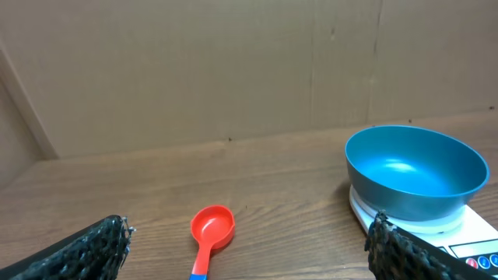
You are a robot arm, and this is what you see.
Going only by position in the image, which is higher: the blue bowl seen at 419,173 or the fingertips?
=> In the image, the blue bowl seen at 419,173 appears higher than the fingertips.
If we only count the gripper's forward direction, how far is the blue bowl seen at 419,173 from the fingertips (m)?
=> 0.264 m more.
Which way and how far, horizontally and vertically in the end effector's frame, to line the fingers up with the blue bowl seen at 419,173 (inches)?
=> The in-plane displacement from the gripper axis to the blue bowl seen at 419,173 amounts to 10.5 in right and 5.9 in down.
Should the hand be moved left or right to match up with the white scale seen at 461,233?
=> Right, as far as I can tell.
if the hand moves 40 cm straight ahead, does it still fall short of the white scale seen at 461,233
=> No.
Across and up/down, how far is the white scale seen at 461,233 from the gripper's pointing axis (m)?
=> Move the gripper 0.270 m right and 0.176 m down.
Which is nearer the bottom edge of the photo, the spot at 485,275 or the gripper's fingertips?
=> The spot at 485,275 is nearer the bottom of the photo than the gripper's fingertips.
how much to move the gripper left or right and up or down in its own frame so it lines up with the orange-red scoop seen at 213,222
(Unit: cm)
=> It's 5.6 cm left and 21.3 cm down.
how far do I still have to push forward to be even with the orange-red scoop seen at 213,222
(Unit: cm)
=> Looks like 22.5 cm.
